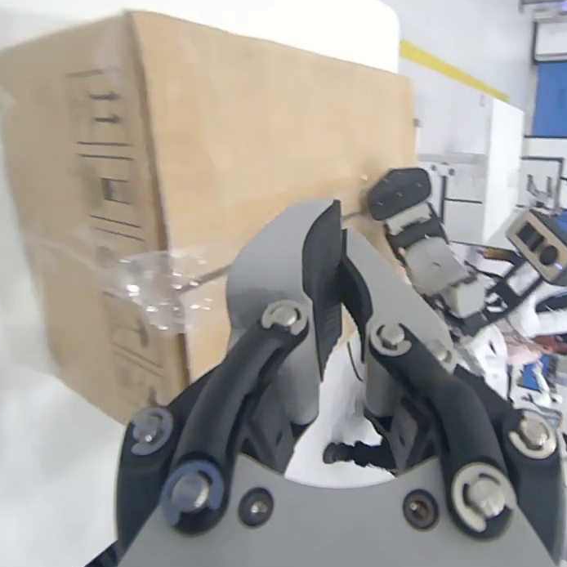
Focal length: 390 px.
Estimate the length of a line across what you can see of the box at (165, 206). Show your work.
Real size ≈ 33.3 cm
Opposite edges: (25, 240), (413, 148)
Apparent size = √((413 - 25)² + (240 - 148)²) = 399 px
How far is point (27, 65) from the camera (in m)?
0.20
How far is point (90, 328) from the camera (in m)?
0.24
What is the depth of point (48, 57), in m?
0.19
